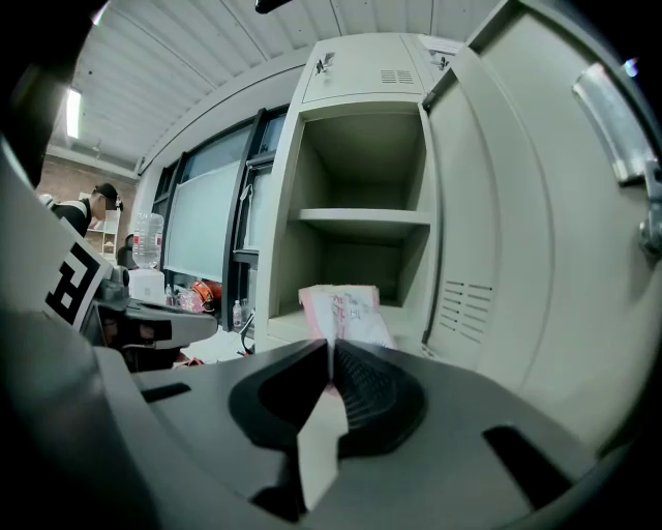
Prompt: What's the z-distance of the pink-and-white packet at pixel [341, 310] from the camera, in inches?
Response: 5.3 in.

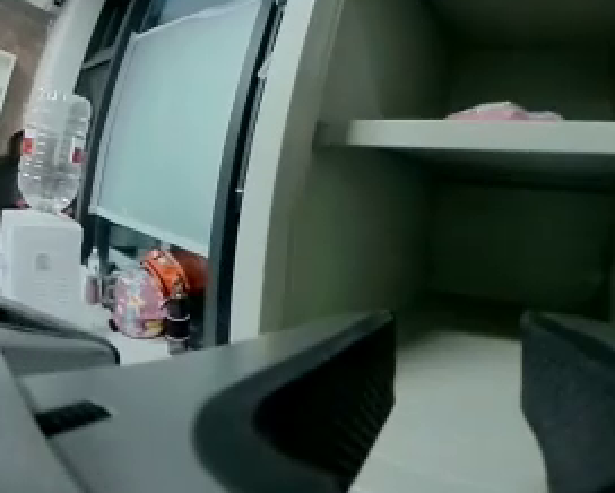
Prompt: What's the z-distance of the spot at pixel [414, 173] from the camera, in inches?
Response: 18.3 in.

